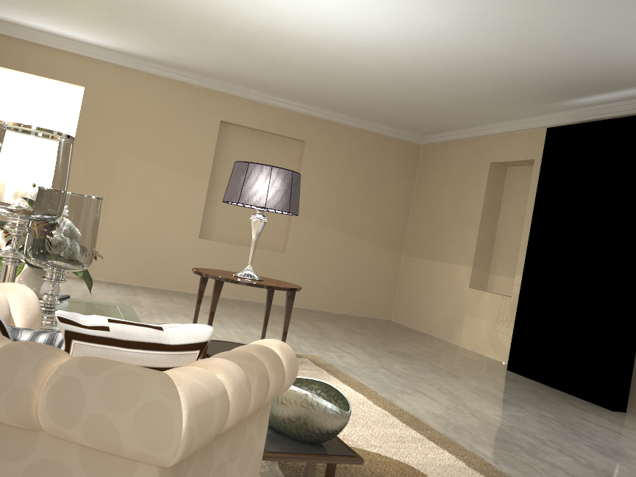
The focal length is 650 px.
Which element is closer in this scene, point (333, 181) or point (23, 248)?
point (23, 248)

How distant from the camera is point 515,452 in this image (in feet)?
9.96

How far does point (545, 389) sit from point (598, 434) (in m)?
1.23

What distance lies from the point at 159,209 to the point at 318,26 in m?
3.11

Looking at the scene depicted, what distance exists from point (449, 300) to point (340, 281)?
1.42m

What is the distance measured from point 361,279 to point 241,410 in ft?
22.5

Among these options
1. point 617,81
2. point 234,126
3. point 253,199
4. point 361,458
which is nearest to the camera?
point 361,458

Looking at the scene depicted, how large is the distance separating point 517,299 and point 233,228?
3.25 meters

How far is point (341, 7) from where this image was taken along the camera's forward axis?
430 cm

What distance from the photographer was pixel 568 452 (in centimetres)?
321

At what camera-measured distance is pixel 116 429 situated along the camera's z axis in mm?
961

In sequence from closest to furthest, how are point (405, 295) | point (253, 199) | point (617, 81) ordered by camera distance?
point (253, 199), point (617, 81), point (405, 295)

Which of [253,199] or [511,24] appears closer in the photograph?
[253,199]

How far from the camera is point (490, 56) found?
473cm

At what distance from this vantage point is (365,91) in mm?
6455

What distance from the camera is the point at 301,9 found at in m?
4.47

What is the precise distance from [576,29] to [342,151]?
407cm

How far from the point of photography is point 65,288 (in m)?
5.82

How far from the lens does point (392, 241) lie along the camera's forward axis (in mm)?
8110

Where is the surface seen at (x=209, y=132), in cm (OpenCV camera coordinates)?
(-120, -117, 719)

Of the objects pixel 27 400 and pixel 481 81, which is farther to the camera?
pixel 481 81

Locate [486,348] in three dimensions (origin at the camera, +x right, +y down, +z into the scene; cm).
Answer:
(164, 107, 636)

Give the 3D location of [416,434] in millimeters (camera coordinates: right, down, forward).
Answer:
(452, 895, 3007)
